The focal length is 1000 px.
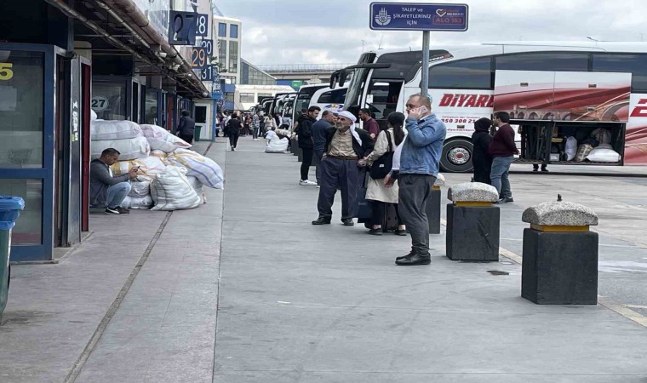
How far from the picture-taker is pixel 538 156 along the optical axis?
1164 inches

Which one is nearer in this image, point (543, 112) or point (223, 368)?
point (223, 368)

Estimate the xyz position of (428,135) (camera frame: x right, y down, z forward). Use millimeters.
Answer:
(1046, -555, 9906)

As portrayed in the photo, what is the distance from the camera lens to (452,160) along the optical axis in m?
28.8

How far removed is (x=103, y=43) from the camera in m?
14.4

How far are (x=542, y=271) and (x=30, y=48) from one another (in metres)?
4.99

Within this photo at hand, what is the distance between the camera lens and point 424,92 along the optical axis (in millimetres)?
14023

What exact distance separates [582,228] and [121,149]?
8.41m

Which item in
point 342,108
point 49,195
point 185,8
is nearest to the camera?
point 49,195

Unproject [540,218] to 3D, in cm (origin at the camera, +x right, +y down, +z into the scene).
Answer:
(176, 22, 810)

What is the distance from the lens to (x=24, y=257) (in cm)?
934

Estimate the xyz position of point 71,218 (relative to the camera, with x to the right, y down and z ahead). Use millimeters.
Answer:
(-2653, 283, 10500)

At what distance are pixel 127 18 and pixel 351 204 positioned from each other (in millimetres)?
4624

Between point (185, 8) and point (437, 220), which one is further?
point (185, 8)

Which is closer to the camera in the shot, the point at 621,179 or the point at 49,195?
the point at 49,195

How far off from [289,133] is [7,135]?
3440cm

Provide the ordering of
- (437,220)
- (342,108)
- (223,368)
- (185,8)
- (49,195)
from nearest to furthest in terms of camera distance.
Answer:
(223,368), (49,195), (437,220), (185,8), (342,108)

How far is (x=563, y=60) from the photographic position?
29.8 meters

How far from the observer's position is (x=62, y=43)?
9.82 m

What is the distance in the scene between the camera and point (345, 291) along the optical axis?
852 centimetres

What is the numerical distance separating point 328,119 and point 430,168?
7413 millimetres

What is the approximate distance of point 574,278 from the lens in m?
8.16

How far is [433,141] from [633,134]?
69.6ft
